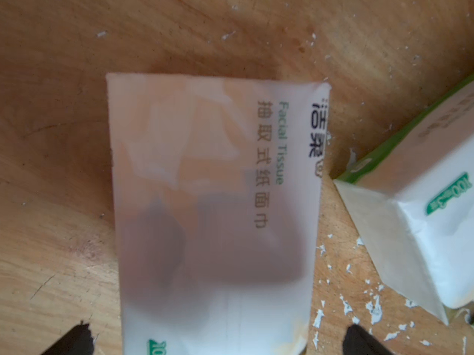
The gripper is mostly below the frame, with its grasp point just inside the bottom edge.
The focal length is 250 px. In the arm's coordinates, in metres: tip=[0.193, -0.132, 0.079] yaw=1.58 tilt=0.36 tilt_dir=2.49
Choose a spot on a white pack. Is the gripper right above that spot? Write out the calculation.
White pack: at (215, 229)
Going straight down, the gripper lands at: (208, 319)
Error right in the image ≈ 0.003 m
Error up in the image ≈ 0.036 m
Image right, in the arm's axes = (cos(yaw), sin(yaw)) = (cos(1.58), sin(1.58)) = (-0.009, 1.000)
Image up, in the arm's axes = (-sin(yaw), cos(yaw)) = (-1.000, -0.009)
Move = error right × image right + error up × image up = 0.003 × (-0.009, 1.000) + 0.036 × (-1.000, -0.009) = (-0.036, 0.003) m
Goal = tip + move = (0.193, -0.132) + (-0.036, 0.003) = (0.157, -0.129) m
Length of the move = √((-0.036)² + 0.003²) = 0.036 m
Lined up (within 0.02 m)? 0.036 ≥ 0.02, so no
